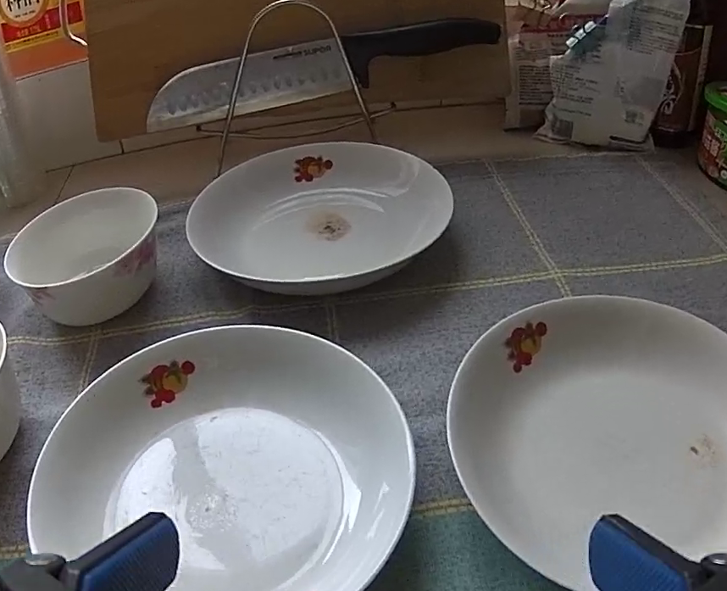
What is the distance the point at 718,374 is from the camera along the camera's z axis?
0.968ft

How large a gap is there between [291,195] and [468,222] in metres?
0.13

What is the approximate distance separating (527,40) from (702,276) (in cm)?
28.1

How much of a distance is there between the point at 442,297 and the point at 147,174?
319 millimetres

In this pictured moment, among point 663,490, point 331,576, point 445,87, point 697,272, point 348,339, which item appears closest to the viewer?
point 331,576

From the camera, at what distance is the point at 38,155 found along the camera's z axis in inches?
22.62

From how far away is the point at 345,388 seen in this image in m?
0.30

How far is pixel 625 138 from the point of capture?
1.690 feet

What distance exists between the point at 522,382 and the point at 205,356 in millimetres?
165

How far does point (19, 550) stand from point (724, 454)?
0.36 metres

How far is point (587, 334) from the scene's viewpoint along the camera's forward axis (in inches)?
12.81

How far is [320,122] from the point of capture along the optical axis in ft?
1.96

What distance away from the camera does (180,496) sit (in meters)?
0.28

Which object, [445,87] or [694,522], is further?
[445,87]

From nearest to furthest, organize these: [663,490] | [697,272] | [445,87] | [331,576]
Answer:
[331,576], [663,490], [697,272], [445,87]

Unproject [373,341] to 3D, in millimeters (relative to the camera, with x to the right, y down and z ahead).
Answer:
(5, 26, 357)

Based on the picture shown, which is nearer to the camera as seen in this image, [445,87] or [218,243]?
[218,243]

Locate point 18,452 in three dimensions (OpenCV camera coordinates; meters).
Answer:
(-0.193, 0.082, 0.306)

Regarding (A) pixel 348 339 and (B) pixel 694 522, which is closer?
(B) pixel 694 522

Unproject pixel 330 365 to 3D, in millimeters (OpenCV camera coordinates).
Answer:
(-16, 34, 308)

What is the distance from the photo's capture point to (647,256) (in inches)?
16.10

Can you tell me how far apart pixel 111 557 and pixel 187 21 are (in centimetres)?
46.3

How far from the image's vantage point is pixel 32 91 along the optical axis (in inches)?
21.00
